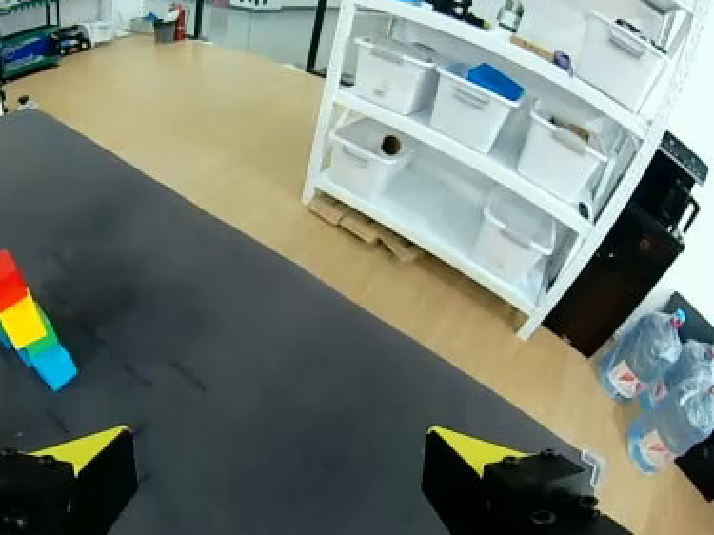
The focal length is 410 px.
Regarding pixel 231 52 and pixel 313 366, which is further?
pixel 231 52

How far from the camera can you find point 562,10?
3.955ft

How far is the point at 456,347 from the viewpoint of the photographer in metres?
1.363

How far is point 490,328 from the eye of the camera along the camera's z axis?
147.7cm

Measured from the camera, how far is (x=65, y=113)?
190.3cm

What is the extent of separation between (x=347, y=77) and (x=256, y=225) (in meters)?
1.989

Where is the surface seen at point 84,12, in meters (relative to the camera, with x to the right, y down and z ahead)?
(-2.410, -2.511, 2.574)

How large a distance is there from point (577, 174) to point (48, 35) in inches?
150.10

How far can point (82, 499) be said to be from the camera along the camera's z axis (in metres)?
0.061

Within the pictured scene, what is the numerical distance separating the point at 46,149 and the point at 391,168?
1.218 metres

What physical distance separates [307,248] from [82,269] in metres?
1.179

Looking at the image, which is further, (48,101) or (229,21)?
(229,21)

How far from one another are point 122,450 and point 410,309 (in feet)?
4.522

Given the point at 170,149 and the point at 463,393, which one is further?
the point at 170,149

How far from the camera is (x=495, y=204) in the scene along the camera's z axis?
1459 mm

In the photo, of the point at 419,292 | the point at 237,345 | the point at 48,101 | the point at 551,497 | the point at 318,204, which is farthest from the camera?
the point at 48,101

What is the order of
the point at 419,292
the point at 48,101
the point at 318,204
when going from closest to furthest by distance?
the point at 419,292, the point at 318,204, the point at 48,101

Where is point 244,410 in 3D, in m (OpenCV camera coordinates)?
(-0.092, 0.119, 0.312)

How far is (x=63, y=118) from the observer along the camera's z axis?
1.854m

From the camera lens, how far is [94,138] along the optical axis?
175.9cm

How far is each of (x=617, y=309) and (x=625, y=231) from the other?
0.326 metres

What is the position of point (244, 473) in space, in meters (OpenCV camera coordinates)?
(-0.083, 0.159, 0.272)

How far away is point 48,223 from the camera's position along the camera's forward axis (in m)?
0.396
